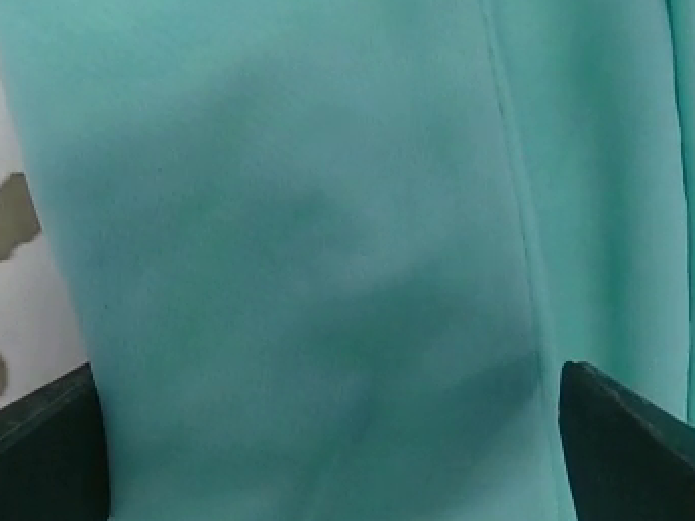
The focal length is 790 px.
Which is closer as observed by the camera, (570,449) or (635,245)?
(570,449)

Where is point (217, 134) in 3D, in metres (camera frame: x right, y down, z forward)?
(-0.023, -0.022, 0.139)

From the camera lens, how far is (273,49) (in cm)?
13.9

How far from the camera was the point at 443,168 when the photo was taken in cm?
15.0

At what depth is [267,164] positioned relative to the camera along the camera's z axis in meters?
0.142

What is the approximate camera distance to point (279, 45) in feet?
0.455

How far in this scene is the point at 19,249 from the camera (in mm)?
145

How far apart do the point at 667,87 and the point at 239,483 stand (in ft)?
0.383

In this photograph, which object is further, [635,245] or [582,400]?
[635,245]

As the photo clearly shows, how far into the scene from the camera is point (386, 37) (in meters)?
0.143

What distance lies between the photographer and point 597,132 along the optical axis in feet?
0.517

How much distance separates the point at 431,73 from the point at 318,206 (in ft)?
0.108

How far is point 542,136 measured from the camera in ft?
0.515

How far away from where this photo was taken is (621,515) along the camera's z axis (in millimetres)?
110

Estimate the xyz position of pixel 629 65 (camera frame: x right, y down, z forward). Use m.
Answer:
(0.057, -0.039, 0.154)

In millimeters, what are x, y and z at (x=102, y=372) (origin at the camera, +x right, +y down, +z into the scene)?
(-41, 19, 134)

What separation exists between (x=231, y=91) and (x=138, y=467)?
0.233 ft

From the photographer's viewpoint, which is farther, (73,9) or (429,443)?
(429,443)

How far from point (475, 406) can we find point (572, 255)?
0.037 meters

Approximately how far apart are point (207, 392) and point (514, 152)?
0.075 meters
